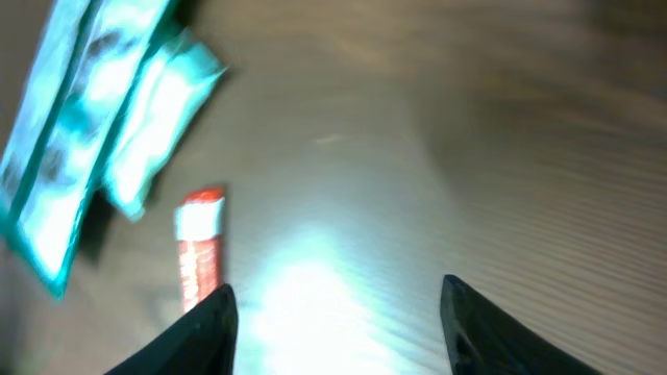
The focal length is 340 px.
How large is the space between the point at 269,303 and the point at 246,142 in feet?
0.381

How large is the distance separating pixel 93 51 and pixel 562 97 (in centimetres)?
30.2

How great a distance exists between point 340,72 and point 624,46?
15.7 cm

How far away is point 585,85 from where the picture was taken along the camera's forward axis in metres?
0.185

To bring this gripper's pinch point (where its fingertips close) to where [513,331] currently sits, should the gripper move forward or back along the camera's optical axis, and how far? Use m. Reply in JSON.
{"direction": "back", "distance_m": 0.031}

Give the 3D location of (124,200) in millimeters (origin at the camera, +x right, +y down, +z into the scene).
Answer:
(-153, 11, 250)

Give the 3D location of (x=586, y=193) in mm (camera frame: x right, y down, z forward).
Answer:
(142, 4, 186)

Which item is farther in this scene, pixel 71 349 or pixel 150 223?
pixel 71 349

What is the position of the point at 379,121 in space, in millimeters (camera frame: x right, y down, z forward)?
(31, -41, 216)

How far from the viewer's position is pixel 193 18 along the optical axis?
9.84 inches

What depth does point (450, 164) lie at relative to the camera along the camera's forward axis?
205 millimetres

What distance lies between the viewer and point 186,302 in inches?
10.16

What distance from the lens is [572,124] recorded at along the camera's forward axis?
0.187m

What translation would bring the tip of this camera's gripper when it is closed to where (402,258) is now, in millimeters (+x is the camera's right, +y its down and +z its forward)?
(46, 11, 120)

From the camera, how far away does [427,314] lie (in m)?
0.211

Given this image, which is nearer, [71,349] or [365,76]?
[365,76]

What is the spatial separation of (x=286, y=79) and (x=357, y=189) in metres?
0.090

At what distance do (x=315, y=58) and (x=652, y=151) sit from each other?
0.199 meters

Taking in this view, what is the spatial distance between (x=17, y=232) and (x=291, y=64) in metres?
0.264

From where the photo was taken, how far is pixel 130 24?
0.222 metres

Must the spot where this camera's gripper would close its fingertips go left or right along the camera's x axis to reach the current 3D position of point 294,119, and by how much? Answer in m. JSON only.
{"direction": "left", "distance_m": 0.024}

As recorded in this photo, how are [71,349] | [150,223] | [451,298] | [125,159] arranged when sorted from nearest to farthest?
[451,298], [125,159], [150,223], [71,349]

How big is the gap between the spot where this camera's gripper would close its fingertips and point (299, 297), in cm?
14.7

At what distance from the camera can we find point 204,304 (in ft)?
0.260

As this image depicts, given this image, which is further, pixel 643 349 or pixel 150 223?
pixel 150 223

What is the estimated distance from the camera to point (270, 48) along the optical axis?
0.234 m

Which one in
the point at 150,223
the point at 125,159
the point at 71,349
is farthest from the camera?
the point at 71,349
